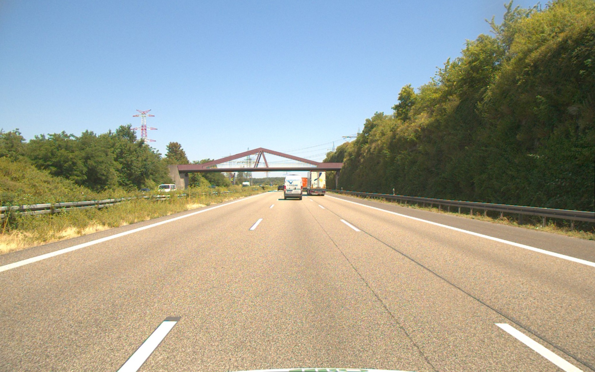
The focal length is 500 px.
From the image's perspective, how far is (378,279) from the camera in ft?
26.9

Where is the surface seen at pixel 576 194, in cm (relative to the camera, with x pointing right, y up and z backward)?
(1195, -49, -2181)

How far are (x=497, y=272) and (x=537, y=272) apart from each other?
704mm

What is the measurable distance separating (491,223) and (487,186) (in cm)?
1076

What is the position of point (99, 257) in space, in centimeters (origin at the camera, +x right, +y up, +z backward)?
(-420, -147, -1034)

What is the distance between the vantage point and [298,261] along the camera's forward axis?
1018 centimetres

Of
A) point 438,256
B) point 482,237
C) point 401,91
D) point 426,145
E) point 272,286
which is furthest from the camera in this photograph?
point 401,91

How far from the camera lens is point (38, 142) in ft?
237

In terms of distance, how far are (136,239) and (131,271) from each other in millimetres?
5420

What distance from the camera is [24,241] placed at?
12518mm

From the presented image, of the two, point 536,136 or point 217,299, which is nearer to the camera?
point 217,299

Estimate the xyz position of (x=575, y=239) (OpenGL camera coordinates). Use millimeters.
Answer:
(8071, -1597, -14796)

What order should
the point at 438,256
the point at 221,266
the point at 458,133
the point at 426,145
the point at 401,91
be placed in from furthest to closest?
the point at 401,91, the point at 426,145, the point at 458,133, the point at 438,256, the point at 221,266

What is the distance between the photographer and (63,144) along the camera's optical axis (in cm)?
7396

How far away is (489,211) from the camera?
1131 inches

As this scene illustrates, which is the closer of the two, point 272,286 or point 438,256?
point 272,286

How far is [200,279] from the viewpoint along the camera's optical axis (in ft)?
26.6

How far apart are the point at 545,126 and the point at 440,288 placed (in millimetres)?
21519

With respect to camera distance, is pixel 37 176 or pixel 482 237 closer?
pixel 482 237

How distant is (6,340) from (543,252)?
11.1 metres

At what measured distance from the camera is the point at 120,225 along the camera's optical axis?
59.7ft

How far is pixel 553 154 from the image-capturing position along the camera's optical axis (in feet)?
77.6

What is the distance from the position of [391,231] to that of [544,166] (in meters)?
11.2
